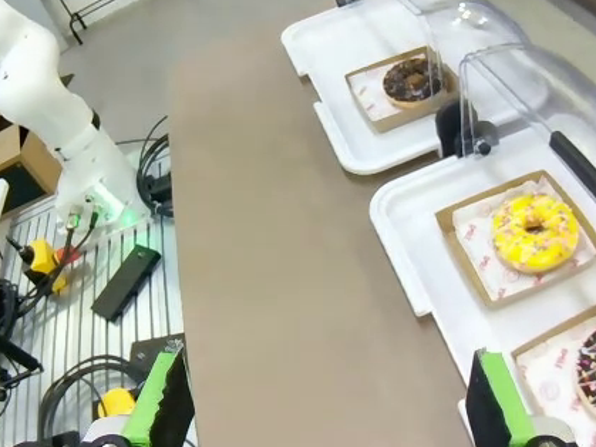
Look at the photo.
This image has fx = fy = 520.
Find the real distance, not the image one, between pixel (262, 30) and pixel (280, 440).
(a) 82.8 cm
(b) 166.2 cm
(a)
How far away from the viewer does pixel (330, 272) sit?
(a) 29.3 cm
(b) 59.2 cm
(b)
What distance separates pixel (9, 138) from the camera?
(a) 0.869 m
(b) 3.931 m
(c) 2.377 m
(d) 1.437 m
(c)
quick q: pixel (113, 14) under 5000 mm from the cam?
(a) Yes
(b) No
(a)
